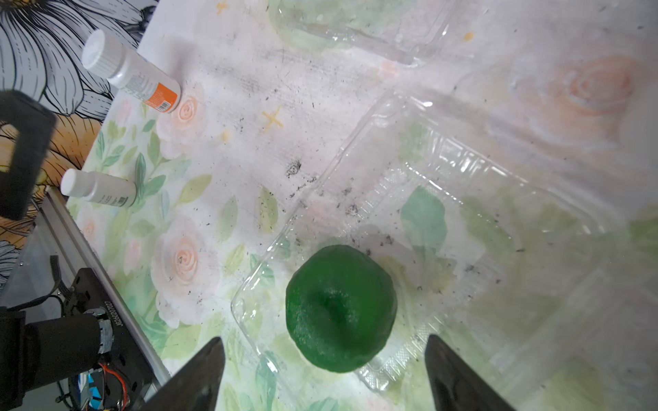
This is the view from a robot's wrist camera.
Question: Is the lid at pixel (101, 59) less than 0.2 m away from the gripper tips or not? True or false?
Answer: False

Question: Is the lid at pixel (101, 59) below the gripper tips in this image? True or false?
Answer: False

